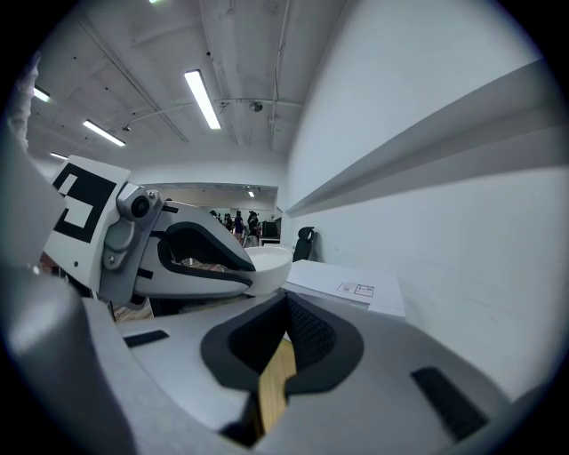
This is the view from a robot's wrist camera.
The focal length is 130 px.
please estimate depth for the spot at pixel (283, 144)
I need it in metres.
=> 2.958 m or so.
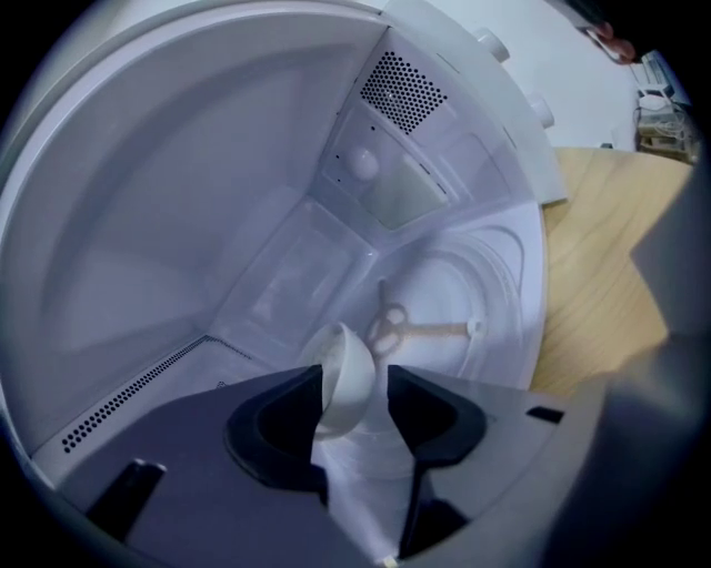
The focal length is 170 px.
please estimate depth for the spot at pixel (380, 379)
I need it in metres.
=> 0.146 m or so.
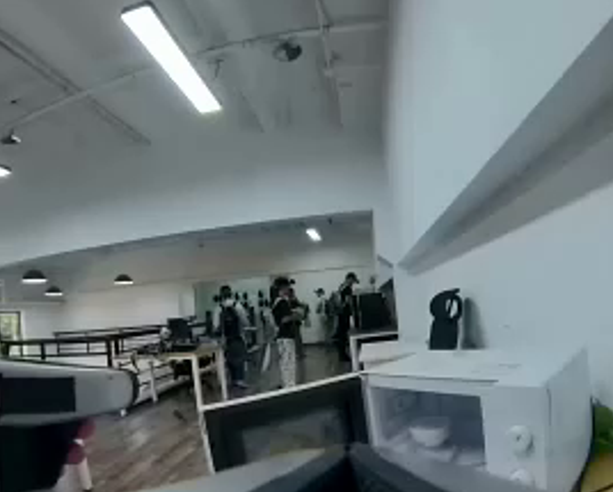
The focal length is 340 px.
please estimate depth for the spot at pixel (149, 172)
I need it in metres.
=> 4.146 m or so.
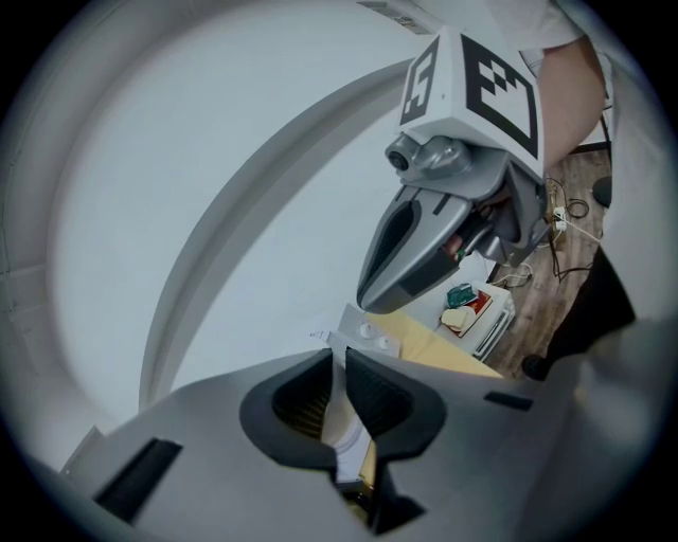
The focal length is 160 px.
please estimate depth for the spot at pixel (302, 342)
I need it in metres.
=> 0.452 m or so.
